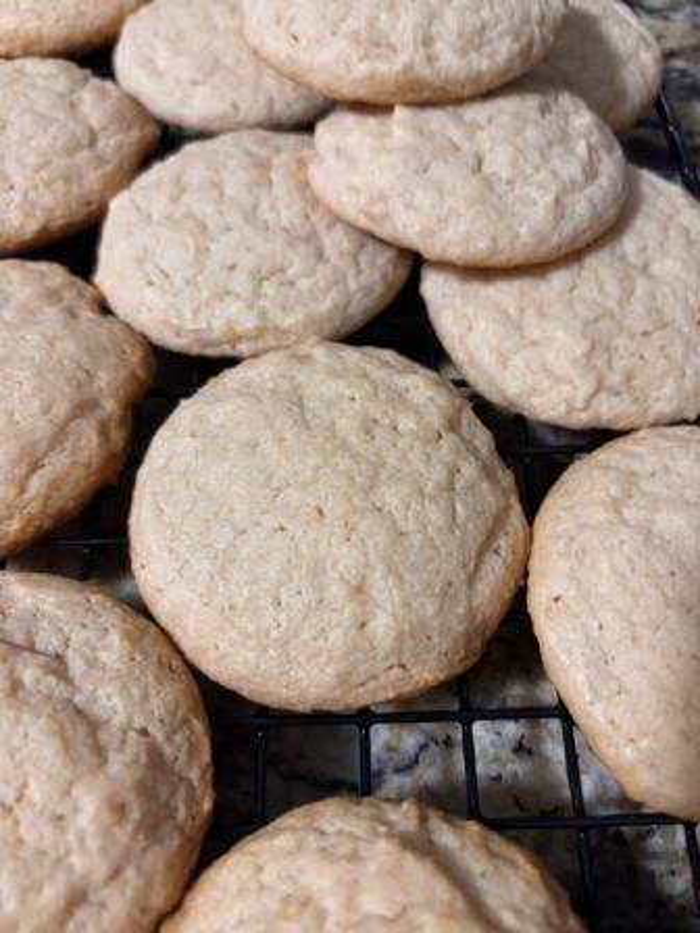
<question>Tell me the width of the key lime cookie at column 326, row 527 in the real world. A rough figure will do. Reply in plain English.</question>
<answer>Best guess: 69 mm.</answer>
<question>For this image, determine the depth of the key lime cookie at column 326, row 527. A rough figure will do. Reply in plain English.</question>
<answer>Looks like 274 mm.</answer>
